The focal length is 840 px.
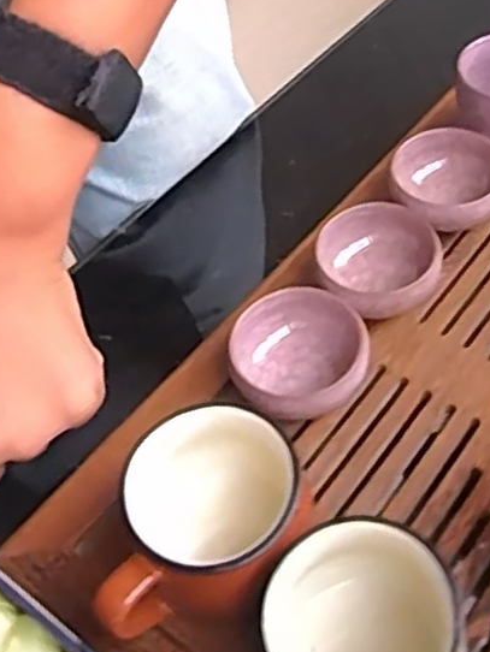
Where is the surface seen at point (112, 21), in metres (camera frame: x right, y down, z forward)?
(-0.040, -0.094, 0.259)

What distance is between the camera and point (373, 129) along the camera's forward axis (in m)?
0.624

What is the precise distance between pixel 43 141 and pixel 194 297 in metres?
0.343

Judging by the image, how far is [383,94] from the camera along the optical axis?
2.074 feet

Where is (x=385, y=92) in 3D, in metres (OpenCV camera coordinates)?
(0.109, -0.181, 0.632)

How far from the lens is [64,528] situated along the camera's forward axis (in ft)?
1.303

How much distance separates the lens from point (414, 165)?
19.11 inches

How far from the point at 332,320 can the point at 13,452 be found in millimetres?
186

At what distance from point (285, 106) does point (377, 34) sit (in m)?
0.093

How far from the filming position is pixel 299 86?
637 mm

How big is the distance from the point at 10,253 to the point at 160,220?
0.261 metres

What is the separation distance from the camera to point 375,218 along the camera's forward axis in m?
0.444

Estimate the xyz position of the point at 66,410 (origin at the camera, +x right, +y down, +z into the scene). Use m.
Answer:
(-0.056, 0.026, 0.283)

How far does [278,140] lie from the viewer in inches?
24.28

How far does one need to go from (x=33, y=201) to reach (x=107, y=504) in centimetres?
17.9

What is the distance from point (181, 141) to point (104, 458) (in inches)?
7.70

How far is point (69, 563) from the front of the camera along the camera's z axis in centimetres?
38.6

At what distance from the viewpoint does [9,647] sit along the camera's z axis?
11.75 inches
